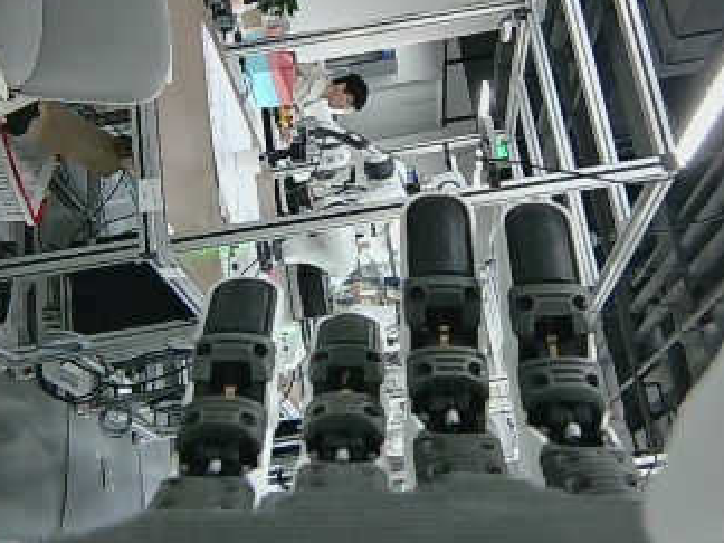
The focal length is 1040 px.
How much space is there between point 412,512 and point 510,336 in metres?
0.115

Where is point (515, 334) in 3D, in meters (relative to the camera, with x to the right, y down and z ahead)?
(0.034, 0.014, 0.235)

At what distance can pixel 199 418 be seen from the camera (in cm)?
21.8

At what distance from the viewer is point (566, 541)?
12.5 cm

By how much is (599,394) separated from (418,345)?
4.1 cm

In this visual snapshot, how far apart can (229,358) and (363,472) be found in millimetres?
45

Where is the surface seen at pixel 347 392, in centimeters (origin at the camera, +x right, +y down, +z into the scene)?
(-0.3, 2.6, 22.8)

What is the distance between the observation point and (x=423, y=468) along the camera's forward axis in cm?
21.5

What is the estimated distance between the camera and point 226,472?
214 mm

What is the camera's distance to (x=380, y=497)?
0.444ft

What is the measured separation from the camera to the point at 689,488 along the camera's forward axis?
0.111 meters

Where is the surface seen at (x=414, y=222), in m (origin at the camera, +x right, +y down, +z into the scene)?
(0.014, -0.013, 0.275)

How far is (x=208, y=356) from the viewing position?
0.234m

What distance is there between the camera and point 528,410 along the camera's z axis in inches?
9.15

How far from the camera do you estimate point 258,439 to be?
217 mm

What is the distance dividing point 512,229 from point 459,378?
53 millimetres
